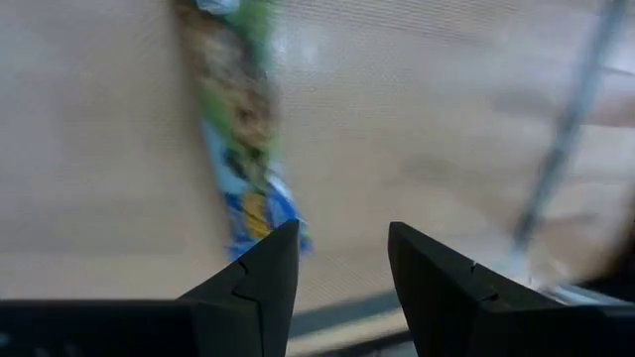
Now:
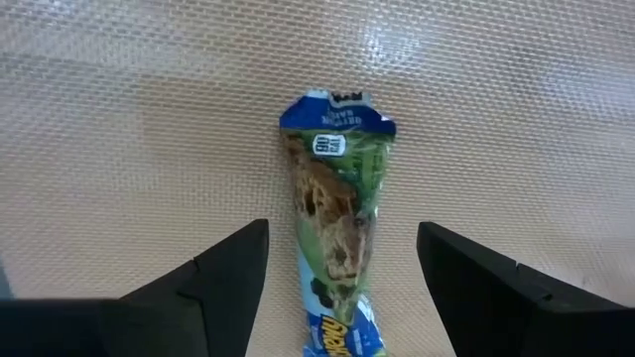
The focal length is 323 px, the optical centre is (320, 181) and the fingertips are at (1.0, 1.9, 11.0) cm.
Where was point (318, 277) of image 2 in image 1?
[227, 144]
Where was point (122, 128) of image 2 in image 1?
out of view
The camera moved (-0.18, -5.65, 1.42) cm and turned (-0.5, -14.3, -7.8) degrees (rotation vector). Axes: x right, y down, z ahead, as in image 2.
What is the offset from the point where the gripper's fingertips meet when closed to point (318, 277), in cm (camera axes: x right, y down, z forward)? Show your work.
Same point in image 1: (227, 144)
Lens distortion: small
With the camera's turn undone = (227, 144) rotated by (0.5, 14.3, 7.8) degrees = (316, 136)
Shift in y = 136 − 277 = -141 px
Pixels from centre = 136 − 181 = -45 px
Depth = (focal length × move down − pixels from centre × move ahead) ÷ shift = (323 × (-5.65) − (-45) × 1.42) ÷ (-141) = (-1824.95 − (-63.9)) ÷ (-141) = -1761.05 ÷ (-141) = 12.5 cm
Right of the camera = (x − centre x) × depth ÷ focal length = (318 − 320) × 12.5 ÷ 323 = -0.1 cm
Down from the camera = (y − centre y) × depth ÷ focal length = (277 − 181) × 12.5 ÷ 323 = 3.7 cm
Offset = (right, down, depth) − fingertips = (-0.1, 3.7, 12.5) − (1.0, 1.9, 11.0) = (-1.1, 1.8, 1.5) cm
Between the fingers? no
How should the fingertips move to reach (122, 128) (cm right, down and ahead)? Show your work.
Same point in image 1: out of view, so can't triangulate
Depth ≈ 12.4 cm
Right of the camera = (x − centre x) × depth ÷ focal length = (122 − 320) × 12.4 ÷ 323 = -7.6 cm
Down from the camera = (y − centre y) × depth ÷ focal length = (128 − 181) × 12.4 ÷ 323 = -2.0 cm
Offset = (right, down, depth) − fingertips = (-7.6, -2.0, 12.4) − (1.0, 1.9, 11.0) = (-8.6, -3.9, 1.4) cm
Between the fingers? no
